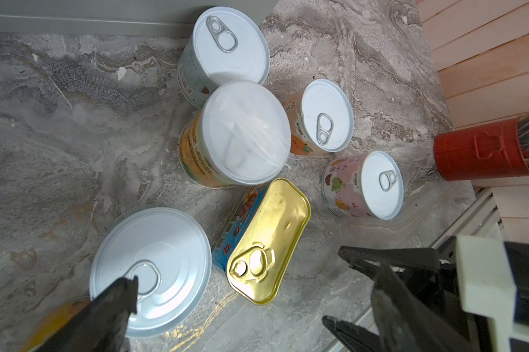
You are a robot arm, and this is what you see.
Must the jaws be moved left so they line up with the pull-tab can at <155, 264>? yes
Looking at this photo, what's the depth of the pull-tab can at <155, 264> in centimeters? about 16.2 cm
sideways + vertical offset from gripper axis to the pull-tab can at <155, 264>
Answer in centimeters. left: 6.2 cm, down: 5.0 cm
